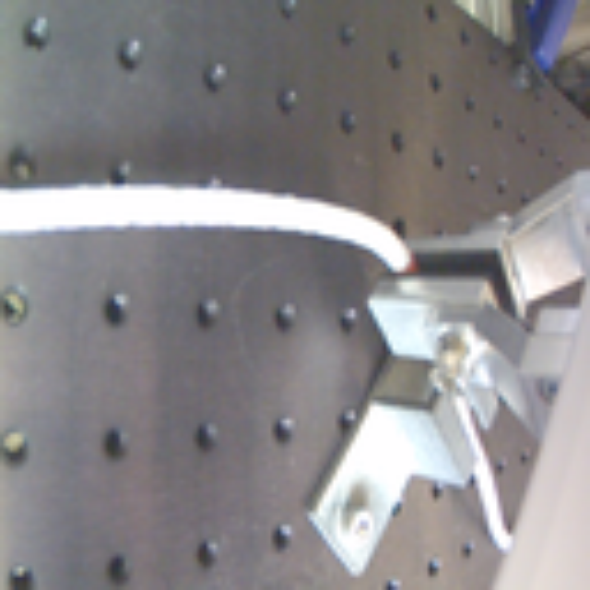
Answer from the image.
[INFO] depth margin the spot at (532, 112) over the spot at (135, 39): 123 mm
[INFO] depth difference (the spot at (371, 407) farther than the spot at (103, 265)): 45 mm
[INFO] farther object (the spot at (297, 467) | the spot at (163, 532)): The spot at (297, 467)
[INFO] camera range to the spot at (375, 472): 156 mm
